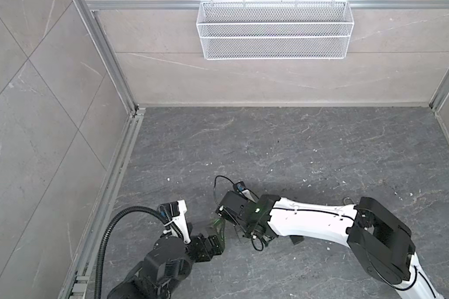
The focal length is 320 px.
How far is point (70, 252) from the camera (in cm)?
90.5
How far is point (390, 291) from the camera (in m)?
0.817
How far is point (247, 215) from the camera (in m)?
0.703
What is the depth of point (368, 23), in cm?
100.1
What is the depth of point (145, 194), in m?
0.994
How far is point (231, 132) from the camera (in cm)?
115.5
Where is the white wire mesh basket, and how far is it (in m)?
(228, 34), 1.023 m
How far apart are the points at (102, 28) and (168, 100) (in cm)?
34.6
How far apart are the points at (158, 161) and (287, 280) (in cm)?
55.5
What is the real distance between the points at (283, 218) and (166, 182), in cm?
54.0
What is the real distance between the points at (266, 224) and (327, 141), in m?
0.560
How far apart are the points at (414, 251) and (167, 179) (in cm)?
74.5
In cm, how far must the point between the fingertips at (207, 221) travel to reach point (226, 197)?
10.6
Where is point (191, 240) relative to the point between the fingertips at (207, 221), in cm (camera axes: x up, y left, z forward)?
-0.9, 1.2, -10.7
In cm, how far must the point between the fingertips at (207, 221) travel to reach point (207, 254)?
11.1
